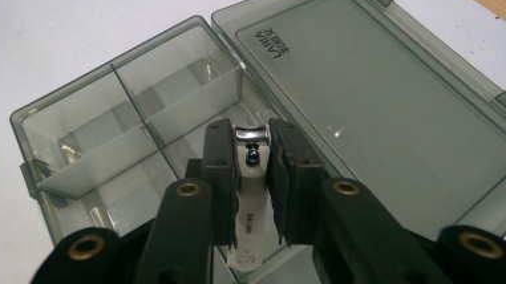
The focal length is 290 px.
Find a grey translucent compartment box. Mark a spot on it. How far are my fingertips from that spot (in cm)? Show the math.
Where the fingertips would meet: pixel (246, 141), depth ≈ 11.2 cm
Grey translucent compartment box: pixel (315, 56), depth ≈ 21.0 cm
Ahead = object depth − fingertip depth = 21.0 − 11.2 = 9.8 cm
Right of the fingertips ≈ 5.8 cm
Down from the fingertips ≈ -5.6 cm
Distance = √(ahead² + right² + down²) = √(9.8² + 5.8² + (-5.6)²) = 12.7 cm
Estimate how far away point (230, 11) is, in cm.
21.3
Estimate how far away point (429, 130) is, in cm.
18.6
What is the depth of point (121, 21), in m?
0.24
